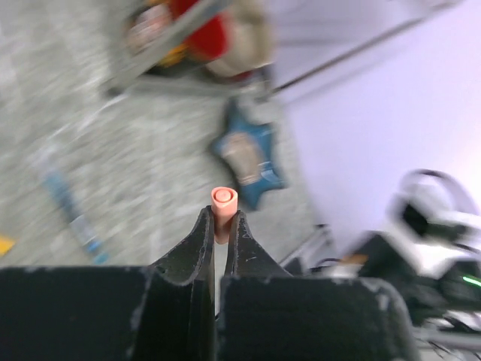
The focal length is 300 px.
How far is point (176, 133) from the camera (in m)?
0.476
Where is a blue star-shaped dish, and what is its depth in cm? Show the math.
Position in the image: (244, 146)
Edges: (225, 112), (272, 189)
Size in pixels = sqrt((272 - 225)^2 + (189 - 112)^2) = 90 px
True size ≈ 18.1 cm
Depth = focal length * true size / size in pixels = 300 * 18.1 / 90 = 60.3 cm
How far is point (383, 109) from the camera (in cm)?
68.2
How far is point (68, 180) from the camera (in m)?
0.335
